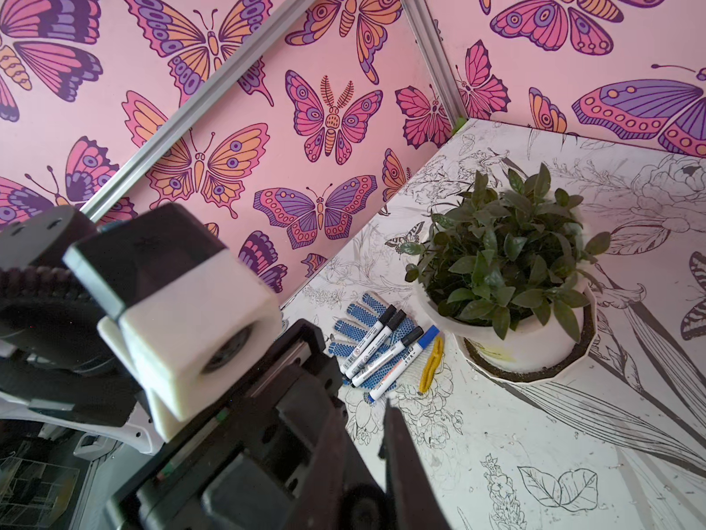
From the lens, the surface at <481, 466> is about 0.33m away.
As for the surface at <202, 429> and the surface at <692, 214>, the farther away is the surface at <692, 214>.
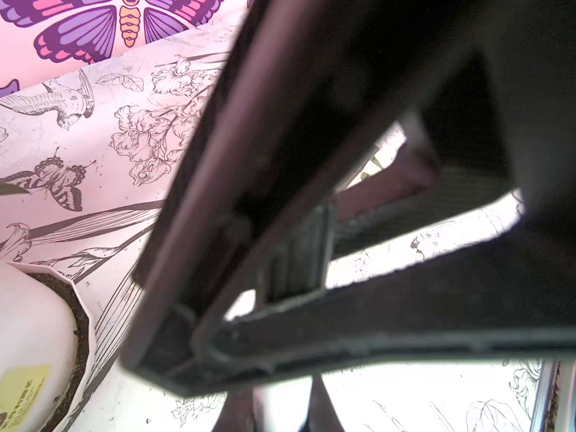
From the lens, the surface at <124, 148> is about 0.32m away.
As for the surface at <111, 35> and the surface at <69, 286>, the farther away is the surface at <111, 35>.
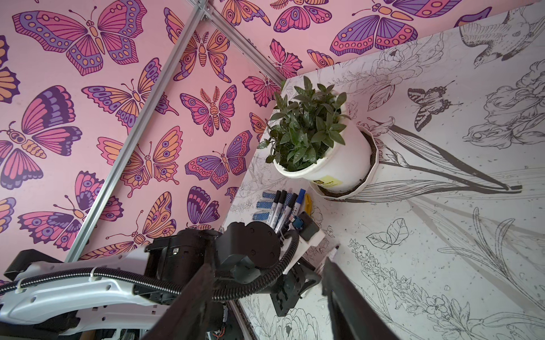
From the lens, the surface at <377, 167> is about 0.37m away.
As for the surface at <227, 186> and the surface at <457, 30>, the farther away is the surface at <227, 186>.
